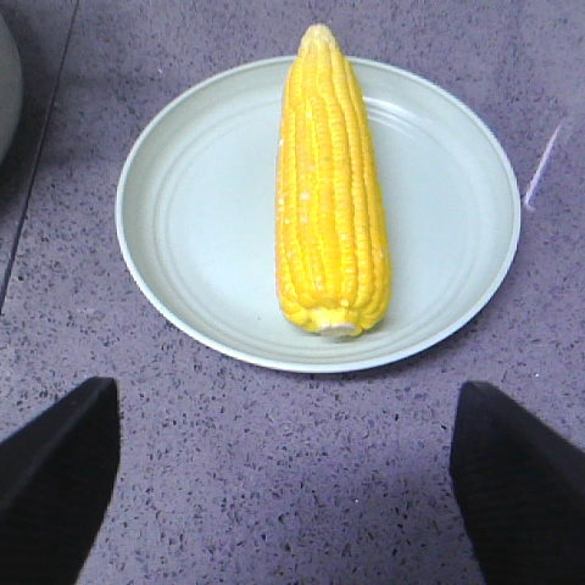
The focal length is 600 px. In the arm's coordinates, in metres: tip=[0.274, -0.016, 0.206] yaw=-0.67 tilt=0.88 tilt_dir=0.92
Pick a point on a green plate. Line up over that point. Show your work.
Green plate: pixel (196, 233)
Spot straight below the gripper: (293, 518)
Gap right in the image ~ -0.051 m
Gap up in the image ~ 0.133 m
Image right, in the arm's axes = (cos(yaw), sin(yaw)) = (cos(-0.67), sin(-0.67)) = (0.784, -0.621)
Image up, in the arm's axes = (-sin(yaw), cos(yaw)) = (0.621, 0.784)
Move = gap right * image right + gap up * image up = -0.051 * (0.784, -0.621) + 0.133 * (0.621, 0.784) = (0.043, 0.136) m
Target = tip + move = (0.274, -0.016) + (0.043, 0.136) = (0.317, 0.120) m
Length of the move = sqrt(0.043**2 + 0.136**2) = 0.143 m
Lined up before the move (within 0.02 m)? 0.143 >= 0.02, so no
